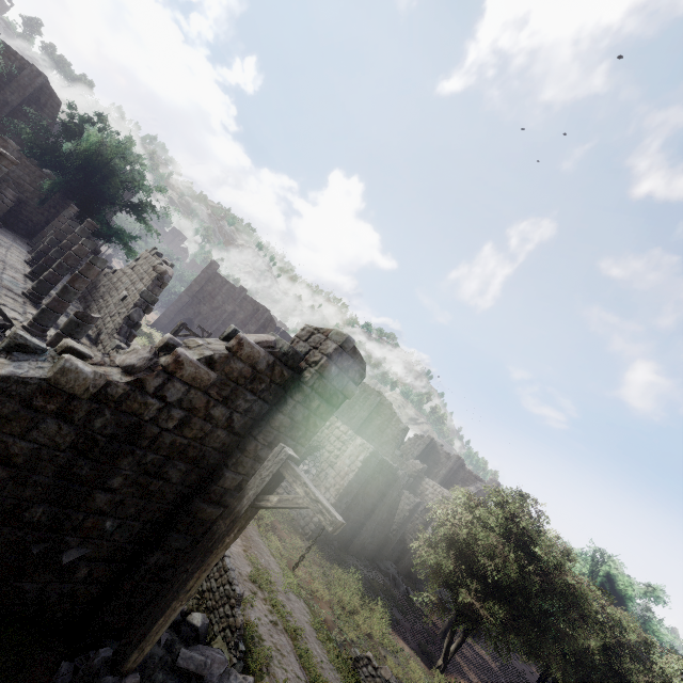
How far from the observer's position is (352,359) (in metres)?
7.47

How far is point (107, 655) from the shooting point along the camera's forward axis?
15.1ft

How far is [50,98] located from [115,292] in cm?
3040

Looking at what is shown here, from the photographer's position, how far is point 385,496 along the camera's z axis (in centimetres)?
2169

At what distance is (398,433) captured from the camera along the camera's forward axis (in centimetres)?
4041

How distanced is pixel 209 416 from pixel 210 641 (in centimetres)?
598

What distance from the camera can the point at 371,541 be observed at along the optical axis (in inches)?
941

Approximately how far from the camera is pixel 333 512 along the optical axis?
4.37 m

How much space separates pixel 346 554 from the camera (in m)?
20.5

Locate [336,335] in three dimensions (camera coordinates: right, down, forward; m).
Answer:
(-0.10, -0.12, 7.27)

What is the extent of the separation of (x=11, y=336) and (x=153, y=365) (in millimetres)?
1684

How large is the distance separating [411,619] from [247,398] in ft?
69.3

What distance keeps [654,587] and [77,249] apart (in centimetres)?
4137

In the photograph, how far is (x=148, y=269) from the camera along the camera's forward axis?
16.6 m

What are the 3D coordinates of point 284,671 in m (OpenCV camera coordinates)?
(-1.42, 8.24, 8.52)

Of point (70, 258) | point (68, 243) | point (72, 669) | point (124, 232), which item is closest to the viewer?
point (72, 669)

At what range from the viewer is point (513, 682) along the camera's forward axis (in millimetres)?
27281

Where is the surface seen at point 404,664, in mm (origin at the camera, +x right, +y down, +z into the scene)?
(2568, 13057, 13812)

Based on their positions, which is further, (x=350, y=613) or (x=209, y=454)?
(x=350, y=613)

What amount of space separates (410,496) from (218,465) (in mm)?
23020

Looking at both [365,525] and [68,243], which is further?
[365,525]

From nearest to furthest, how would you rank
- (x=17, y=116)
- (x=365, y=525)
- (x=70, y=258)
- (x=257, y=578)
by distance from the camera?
1. (x=257, y=578)
2. (x=70, y=258)
3. (x=365, y=525)
4. (x=17, y=116)

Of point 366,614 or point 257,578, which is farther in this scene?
point 366,614
